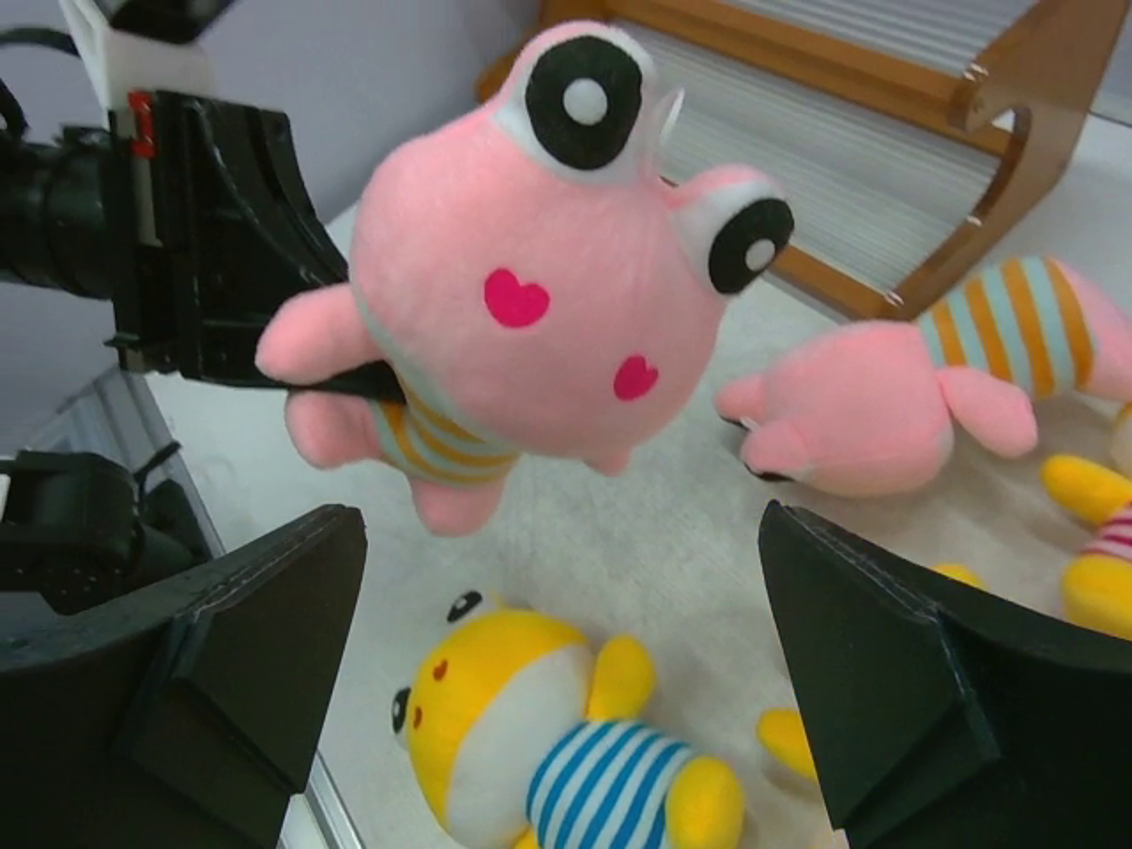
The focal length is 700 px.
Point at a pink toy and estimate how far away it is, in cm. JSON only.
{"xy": [540, 290], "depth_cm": 17.4}
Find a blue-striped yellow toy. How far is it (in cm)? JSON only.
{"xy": [533, 752], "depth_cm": 32.6}
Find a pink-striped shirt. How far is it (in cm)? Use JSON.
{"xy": [1115, 538], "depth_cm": 31.4}
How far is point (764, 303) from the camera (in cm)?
50.6
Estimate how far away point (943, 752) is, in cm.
8.0
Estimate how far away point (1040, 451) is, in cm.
39.5
